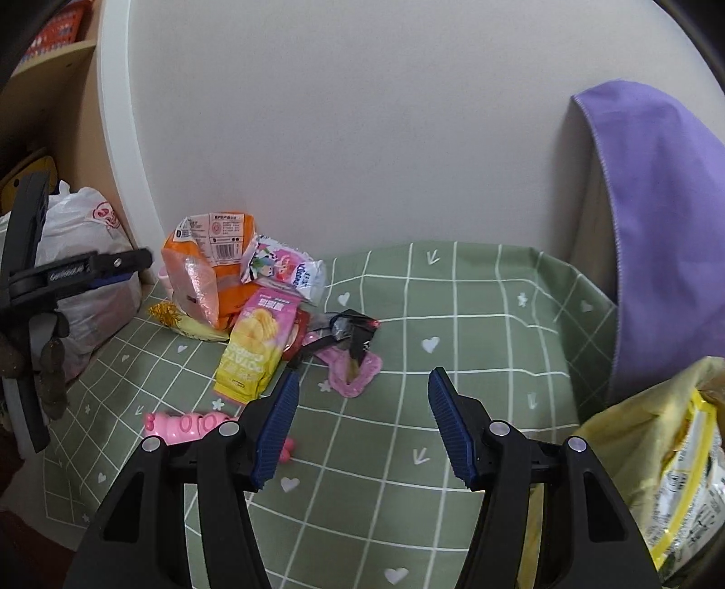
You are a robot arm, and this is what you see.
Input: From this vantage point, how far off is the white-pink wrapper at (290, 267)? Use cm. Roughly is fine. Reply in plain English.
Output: The camera is 31 centimetres from the white-pink wrapper at (290, 267).
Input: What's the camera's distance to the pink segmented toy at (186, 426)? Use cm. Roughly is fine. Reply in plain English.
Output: Roughly 19 centimetres.
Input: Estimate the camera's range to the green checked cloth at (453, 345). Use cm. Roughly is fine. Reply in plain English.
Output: The green checked cloth at (453, 345) sits about 23 centimetres away.
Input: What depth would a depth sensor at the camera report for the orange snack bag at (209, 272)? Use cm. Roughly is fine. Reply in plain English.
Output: That's 24 centimetres.
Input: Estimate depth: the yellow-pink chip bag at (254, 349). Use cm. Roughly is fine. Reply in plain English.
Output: 25 centimetres or so.
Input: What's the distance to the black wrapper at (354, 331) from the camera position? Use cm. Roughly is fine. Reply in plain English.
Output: Roughly 26 centimetres from the viewpoint.
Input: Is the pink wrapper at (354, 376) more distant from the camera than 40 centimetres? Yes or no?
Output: no
